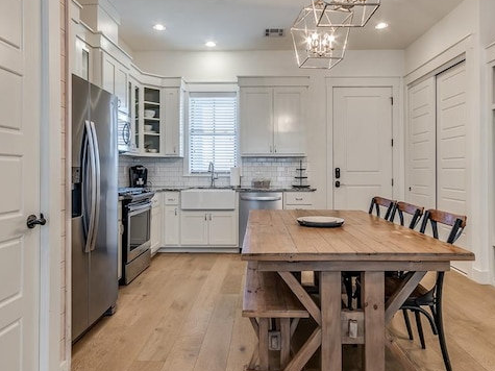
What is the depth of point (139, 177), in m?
5.293
